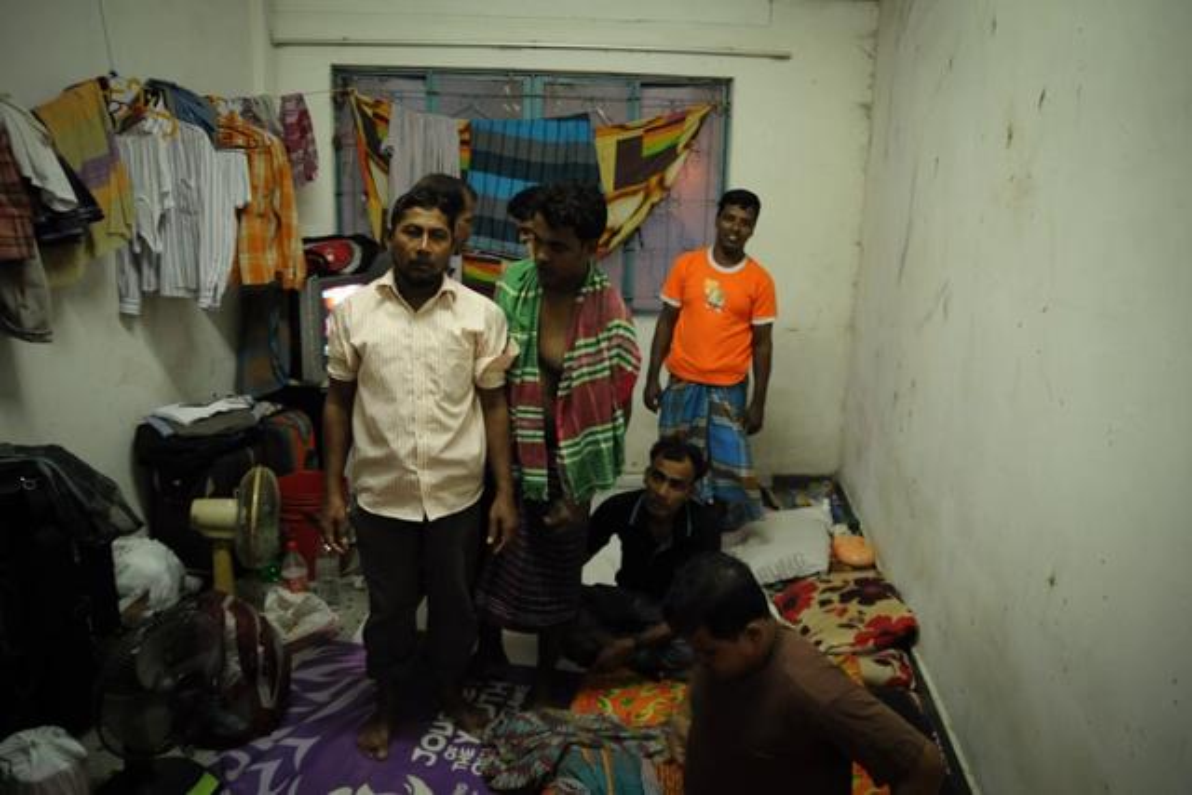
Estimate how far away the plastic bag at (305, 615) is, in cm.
280.5
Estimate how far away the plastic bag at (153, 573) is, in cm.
278.7
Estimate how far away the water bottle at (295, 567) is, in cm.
312.0
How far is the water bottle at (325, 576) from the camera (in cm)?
328.5
